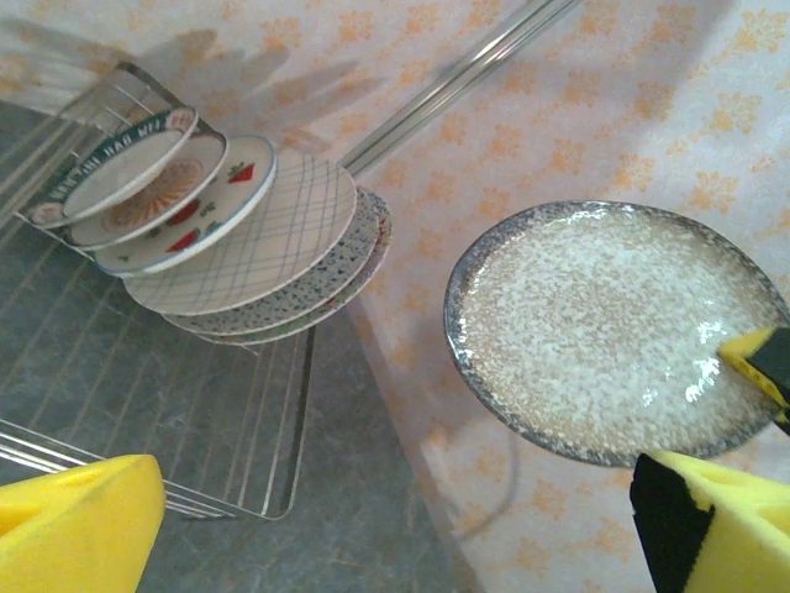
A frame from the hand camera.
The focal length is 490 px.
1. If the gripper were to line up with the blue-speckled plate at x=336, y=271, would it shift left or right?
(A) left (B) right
A
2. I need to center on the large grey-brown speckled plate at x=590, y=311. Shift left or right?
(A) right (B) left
A
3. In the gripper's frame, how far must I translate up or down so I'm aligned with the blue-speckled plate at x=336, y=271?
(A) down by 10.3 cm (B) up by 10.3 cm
A
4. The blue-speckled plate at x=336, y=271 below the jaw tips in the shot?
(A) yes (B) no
B
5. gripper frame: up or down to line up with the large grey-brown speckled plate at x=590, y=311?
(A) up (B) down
B
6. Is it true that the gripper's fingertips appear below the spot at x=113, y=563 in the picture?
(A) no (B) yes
A
